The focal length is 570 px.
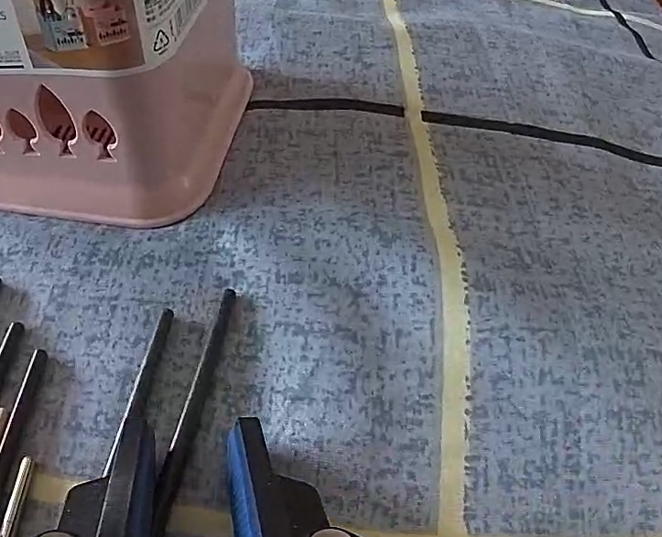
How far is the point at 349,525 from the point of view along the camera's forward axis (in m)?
0.11

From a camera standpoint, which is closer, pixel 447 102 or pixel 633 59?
pixel 447 102

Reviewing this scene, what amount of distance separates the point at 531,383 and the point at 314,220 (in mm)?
79

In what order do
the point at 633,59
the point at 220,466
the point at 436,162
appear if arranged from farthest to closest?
the point at 633,59
the point at 436,162
the point at 220,466

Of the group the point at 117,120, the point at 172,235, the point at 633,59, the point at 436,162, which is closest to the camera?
the point at 117,120

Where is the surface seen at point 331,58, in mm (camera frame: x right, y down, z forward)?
(4, -90, 233)

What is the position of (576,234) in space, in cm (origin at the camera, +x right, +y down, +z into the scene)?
(8.3, -1.2, 17.5)

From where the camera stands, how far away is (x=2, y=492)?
10.8 centimetres

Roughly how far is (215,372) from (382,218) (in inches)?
2.79

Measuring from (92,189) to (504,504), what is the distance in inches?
5.73

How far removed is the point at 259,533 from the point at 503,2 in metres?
0.32

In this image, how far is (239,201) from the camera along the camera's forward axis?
0.17 metres

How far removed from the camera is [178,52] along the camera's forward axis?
0.14 m

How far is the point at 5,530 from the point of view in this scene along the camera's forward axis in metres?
0.10

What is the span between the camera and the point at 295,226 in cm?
16.8

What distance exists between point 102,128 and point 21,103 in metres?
0.03

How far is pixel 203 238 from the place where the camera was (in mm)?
163

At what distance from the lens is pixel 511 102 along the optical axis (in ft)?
0.73

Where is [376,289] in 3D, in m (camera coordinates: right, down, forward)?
(0.013, 0.006, 0.155)

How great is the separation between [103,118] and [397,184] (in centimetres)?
9.4

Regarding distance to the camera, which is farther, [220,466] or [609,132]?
[609,132]

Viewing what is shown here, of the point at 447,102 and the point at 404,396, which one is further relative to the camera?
the point at 447,102

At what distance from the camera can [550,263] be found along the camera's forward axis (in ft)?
0.55
